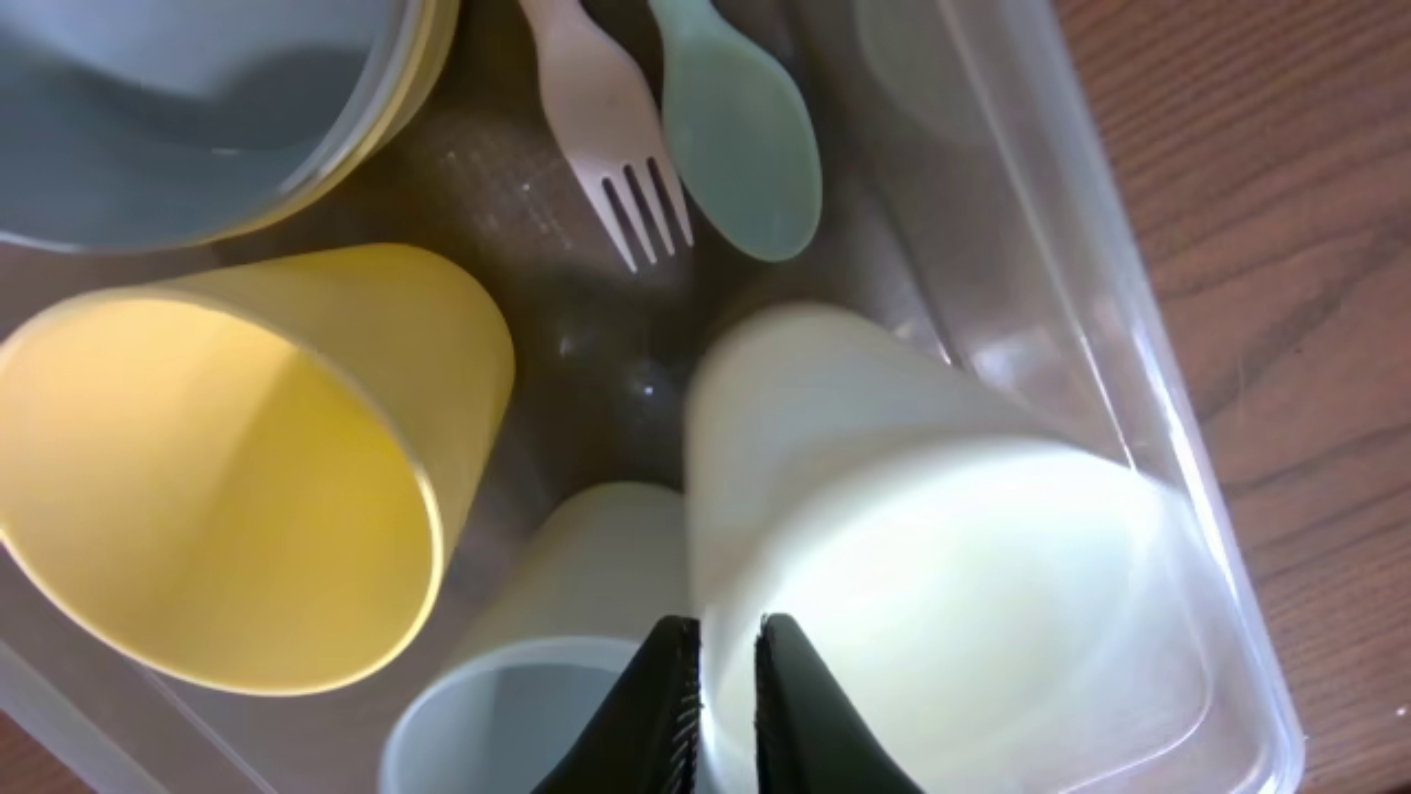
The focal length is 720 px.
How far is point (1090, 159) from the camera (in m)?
0.178
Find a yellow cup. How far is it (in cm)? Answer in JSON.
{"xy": [252, 409], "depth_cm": 16.0}
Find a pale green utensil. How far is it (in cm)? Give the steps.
Position in the image: (737, 124)
Edges: (669, 142), (806, 107)
Size in pixels = √((806 - 669)² + (142 - 107)²) = 141 px
Actual size ≈ 3.4 cm
Distance from the camera = focal length × actual size / size in pixels = 720 × 3.4 / 141 = 17.4 cm
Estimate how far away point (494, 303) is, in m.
0.188
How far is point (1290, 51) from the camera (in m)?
0.168
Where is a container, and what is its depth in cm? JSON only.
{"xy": [973, 250], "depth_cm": 18.6}
